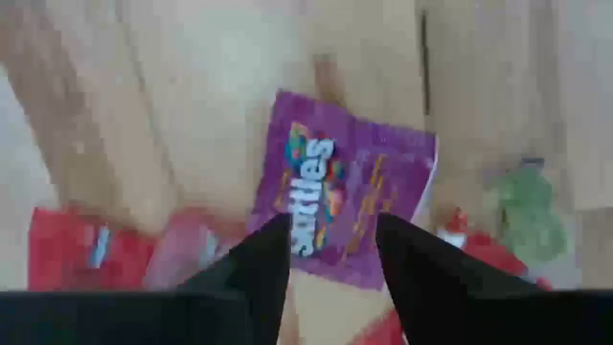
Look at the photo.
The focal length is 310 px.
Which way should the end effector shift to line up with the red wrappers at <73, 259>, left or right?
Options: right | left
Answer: left
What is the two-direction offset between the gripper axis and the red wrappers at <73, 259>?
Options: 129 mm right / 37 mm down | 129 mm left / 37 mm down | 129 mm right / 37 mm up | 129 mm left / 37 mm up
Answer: 129 mm left / 37 mm down
